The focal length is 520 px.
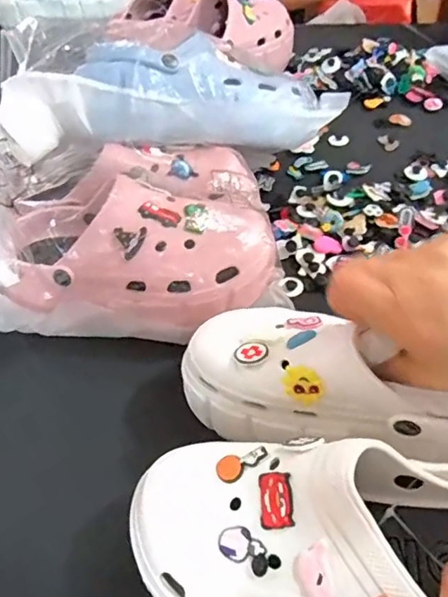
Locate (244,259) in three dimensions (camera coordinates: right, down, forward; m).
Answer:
(0.017, -0.032, 0.433)

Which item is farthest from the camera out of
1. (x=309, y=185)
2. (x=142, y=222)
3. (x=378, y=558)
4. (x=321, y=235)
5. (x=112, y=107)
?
(x=309, y=185)

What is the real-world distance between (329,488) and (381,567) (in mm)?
45

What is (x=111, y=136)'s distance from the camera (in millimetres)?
494

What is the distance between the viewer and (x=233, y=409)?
372 millimetres

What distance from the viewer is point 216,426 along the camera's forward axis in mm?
394

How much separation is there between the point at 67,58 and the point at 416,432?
40.5cm

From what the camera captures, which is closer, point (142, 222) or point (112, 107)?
point (142, 222)

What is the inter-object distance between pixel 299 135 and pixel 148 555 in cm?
43.0

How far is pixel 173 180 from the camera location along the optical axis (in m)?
0.487

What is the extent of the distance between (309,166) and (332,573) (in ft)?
1.595

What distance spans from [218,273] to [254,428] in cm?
13.0

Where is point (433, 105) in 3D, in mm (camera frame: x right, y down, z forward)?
(280, -258, 715)

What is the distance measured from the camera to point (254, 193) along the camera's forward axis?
20.51 inches

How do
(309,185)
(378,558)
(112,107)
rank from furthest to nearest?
(309,185) → (112,107) → (378,558)

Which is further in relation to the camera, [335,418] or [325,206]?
[325,206]

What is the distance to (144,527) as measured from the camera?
11.92 inches

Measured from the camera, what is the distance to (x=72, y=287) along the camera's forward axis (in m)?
0.437

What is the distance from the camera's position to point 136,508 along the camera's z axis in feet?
1.032

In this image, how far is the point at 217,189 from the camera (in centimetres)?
48.4

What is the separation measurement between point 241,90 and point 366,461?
0.378 meters

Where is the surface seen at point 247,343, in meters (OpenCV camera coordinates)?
(0.017, 0.032, 0.367)

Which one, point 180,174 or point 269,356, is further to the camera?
point 180,174
